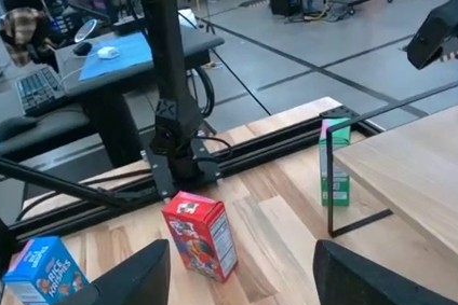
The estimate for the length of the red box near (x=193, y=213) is 14 centimetres.
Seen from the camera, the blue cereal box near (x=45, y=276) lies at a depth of 44 centimetres.
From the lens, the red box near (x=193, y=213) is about 44 centimetres away.
